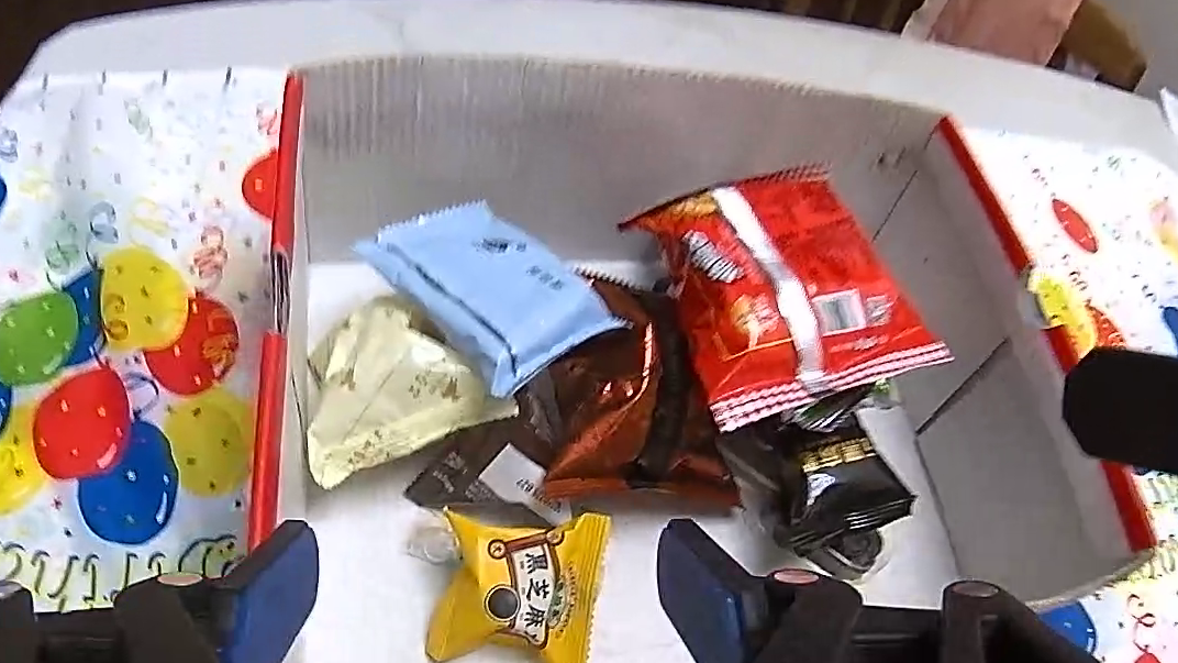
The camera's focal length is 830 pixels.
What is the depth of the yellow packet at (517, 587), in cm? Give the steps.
True size ≈ 4.8 cm
Edge pixels: (454, 577), (595, 601)
Apparent size = √((595 - 454)² + (601 - 577)²) = 143 px
Depth = focal length × true size / apparent size = 830 × 4.8 / 143 = 27.9 cm
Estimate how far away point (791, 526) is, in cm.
27.9
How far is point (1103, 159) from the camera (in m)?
0.479
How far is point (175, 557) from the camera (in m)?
0.276
